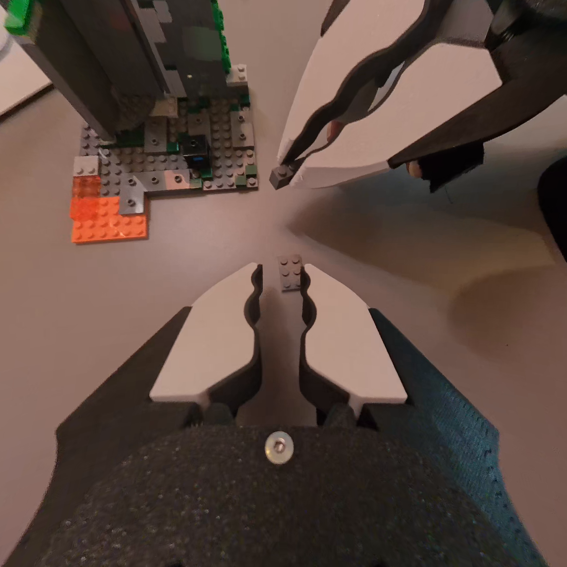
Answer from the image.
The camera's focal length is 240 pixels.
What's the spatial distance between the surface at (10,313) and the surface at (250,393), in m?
Around 0.182 meters.

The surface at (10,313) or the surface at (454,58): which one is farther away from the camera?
The surface at (10,313).

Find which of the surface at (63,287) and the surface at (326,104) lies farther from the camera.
The surface at (63,287).

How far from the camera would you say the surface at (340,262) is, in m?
Around 0.169 meters.

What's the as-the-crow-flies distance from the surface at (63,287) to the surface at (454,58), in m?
Around 0.235 meters.

